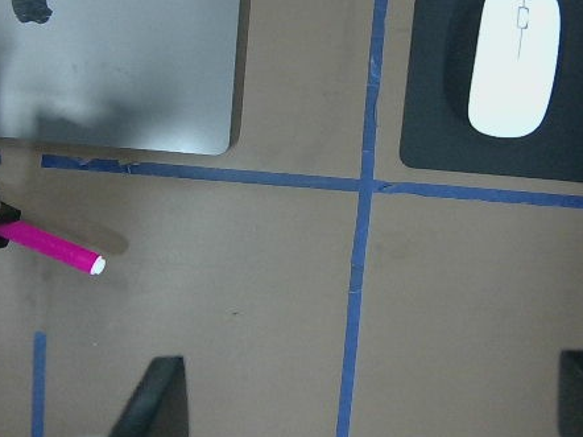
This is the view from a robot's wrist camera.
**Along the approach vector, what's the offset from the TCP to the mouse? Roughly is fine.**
0.29 meters.

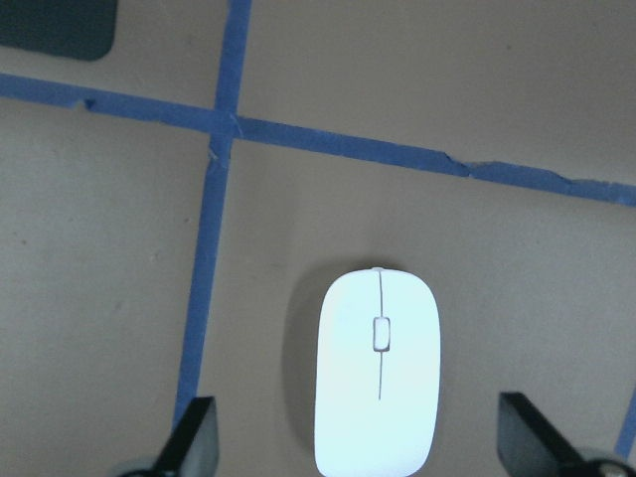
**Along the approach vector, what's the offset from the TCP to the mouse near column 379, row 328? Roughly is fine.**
0.05 meters.

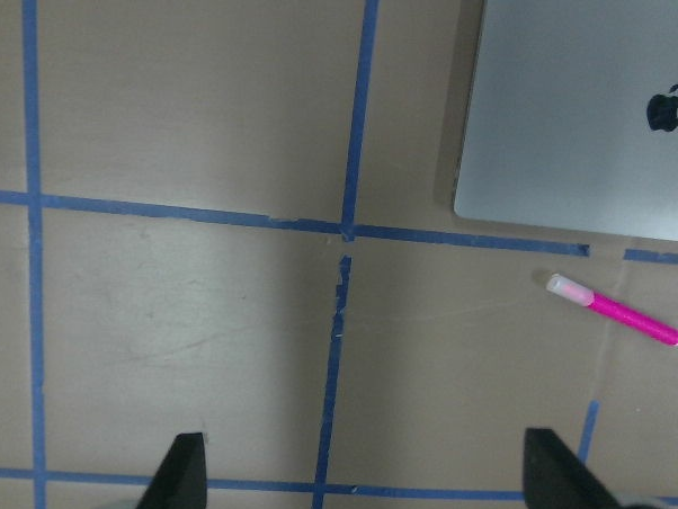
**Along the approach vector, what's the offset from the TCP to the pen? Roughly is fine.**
0.28 meters.

